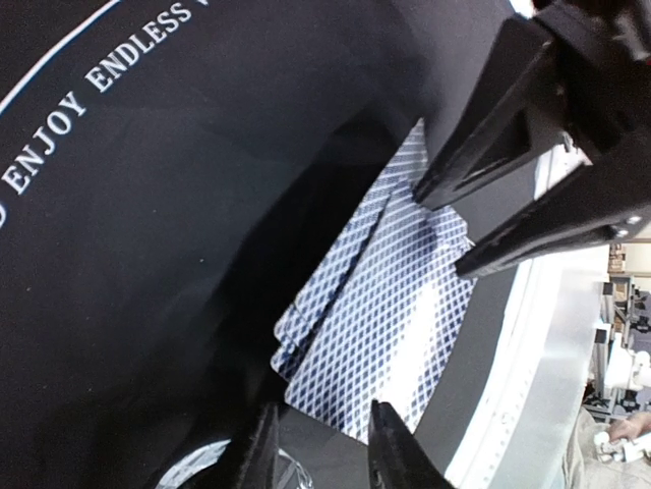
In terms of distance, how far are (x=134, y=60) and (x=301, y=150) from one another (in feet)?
0.198

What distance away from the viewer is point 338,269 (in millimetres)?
109

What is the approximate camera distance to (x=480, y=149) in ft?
0.357

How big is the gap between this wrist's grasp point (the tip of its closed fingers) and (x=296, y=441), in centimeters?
2.7

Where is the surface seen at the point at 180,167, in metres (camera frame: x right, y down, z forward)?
(-0.039, -0.020, 0.088)

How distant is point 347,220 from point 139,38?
0.301ft

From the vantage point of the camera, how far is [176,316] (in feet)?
0.287

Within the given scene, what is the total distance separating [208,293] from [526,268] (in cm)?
23.4

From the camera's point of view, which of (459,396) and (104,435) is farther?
(459,396)

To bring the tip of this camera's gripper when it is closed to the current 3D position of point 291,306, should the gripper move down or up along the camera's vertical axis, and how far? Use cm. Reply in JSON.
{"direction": "up", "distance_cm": 3.2}

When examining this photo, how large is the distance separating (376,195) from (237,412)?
0.289 ft

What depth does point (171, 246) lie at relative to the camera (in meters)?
0.087

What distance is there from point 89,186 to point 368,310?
88mm

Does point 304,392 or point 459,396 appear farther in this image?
point 459,396

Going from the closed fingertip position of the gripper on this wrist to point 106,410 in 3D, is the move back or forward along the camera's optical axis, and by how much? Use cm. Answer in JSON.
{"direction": "back", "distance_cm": 2.0}

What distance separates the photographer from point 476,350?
185 millimetres

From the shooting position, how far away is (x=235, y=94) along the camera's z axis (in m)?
0.098

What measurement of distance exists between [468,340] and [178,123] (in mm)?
176

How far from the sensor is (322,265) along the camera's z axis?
10.9 centimetres

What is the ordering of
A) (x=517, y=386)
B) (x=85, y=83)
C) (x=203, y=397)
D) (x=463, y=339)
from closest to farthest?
(x=85, y=83)
(x=203, y=397)
(x=463, y=339)
(x=517, y=386)

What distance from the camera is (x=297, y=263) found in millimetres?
112

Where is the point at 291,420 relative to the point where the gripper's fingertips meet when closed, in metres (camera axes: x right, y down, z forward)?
(-0.011, 0.010, 0.015)

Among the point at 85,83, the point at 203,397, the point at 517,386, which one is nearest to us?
the point at 85,83

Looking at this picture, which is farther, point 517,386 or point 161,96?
point 517,386

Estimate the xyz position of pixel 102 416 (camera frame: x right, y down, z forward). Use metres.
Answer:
(-0.059, 0.047, 0.072)

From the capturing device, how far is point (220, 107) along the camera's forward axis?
0.311ft

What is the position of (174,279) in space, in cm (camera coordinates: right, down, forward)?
(-4.0, 1.1, 8.7)
